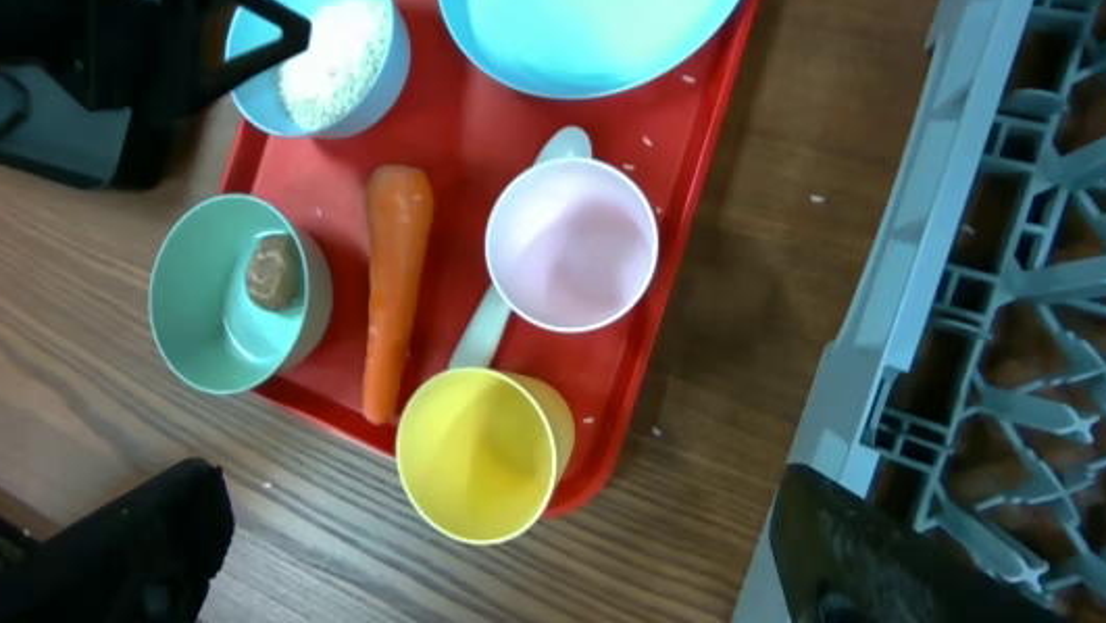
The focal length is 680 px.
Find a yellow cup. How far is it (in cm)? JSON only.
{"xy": [488, 421], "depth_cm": 36.4}
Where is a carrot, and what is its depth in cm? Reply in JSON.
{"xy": [400, 203], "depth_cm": 37.6}
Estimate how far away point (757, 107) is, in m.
0.357
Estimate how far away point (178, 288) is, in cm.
42.6
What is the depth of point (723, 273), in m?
0.353
